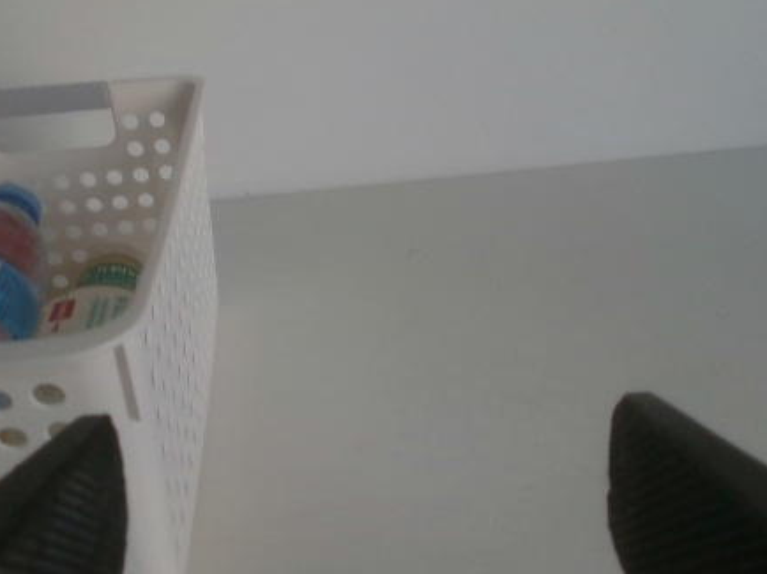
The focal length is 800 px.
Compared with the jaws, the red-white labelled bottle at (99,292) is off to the left.
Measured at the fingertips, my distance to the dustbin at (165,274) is 7.2 inches.
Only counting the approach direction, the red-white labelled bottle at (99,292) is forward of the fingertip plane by 11.8 inches.
